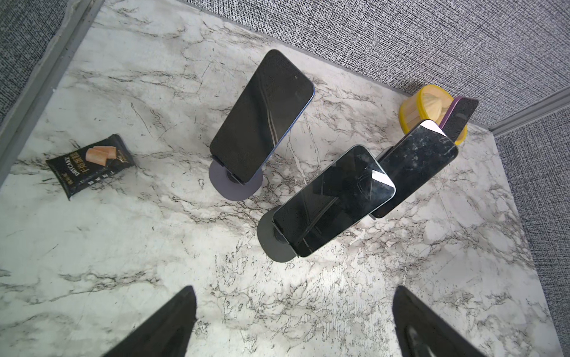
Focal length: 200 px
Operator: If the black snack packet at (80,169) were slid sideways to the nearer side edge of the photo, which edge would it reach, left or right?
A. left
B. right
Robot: A
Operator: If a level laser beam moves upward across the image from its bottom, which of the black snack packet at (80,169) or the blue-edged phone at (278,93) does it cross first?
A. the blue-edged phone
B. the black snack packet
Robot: B
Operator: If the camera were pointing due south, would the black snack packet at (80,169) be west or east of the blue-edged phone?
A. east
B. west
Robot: A
